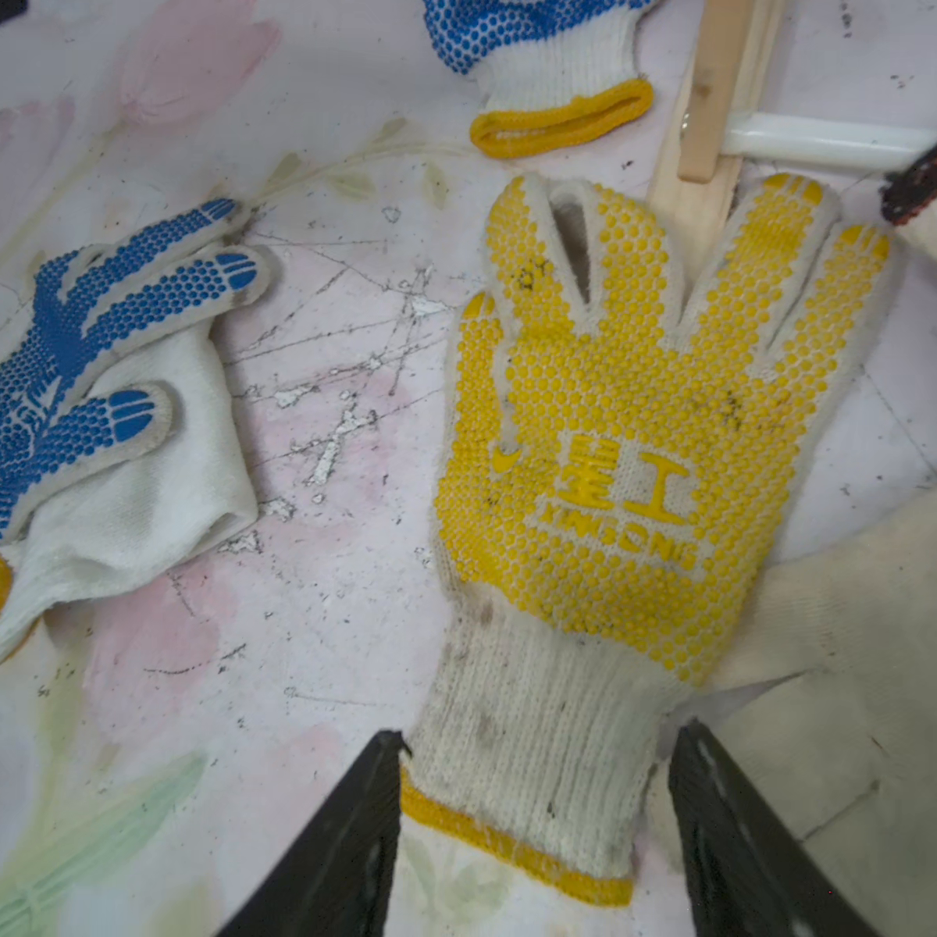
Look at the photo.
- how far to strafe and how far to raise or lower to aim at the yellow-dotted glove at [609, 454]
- right 21 mm, up 19 mm
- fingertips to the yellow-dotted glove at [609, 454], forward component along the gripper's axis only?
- roughly 78 mm
